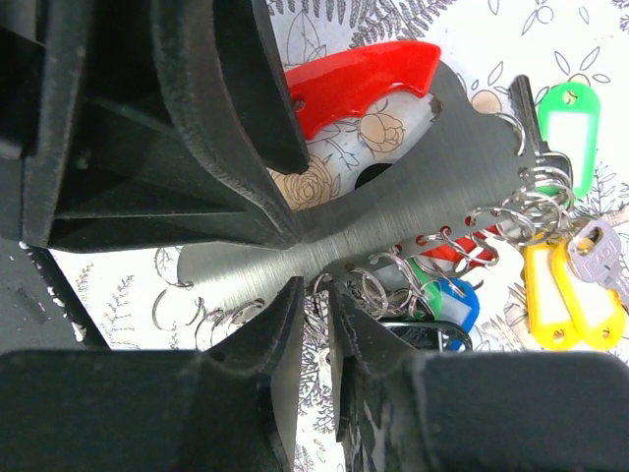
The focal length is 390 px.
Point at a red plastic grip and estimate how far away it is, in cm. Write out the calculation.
Pixel: (335, 88)
Endpoints: (299, 104), (441, 50)
Apparent span = √((441 - 299)² + (104 - 50)²) = 152 px
True span ≈ 5.9 cm
Depth = focal length × true span / apparent span = 390 × 5.9 / 152 = 15.1 cm
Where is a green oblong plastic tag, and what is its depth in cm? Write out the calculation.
Pixel: (568, 115)
Endpoints: (542, 137), (596, 142)
Apparent span = √((596 - 542)² + (142 - 137)²) = 54 px
True span ≈ 2.2 cm
Depth = focal length × true span / apparent span = 390 × 2.2 / 54 = 15.9 cm
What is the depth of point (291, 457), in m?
0.097
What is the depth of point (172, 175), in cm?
9.4
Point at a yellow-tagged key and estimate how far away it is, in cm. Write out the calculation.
Pixel: (597, 312)
Endpoints: (566, 304), (604, 287)
Apparent span = √((604 - 566)² + (304 - 287)²) = 42 px
True span ≈ 1.8 cm
Depth = focal length × true span / apparent span = 390 × 1.8 / 42 = 16.7 cm
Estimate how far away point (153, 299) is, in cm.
17.1
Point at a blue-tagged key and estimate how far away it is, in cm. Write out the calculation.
Pixel: (459, 310)
Endpoints: (458, 279), (458, 324)
Apparent span = 324 - 279 = 45 px
True span ≈ 1.8 cm
Depth = focal length × true span / apparent span = 390 × 1.8 / 45 = 15.6 cm
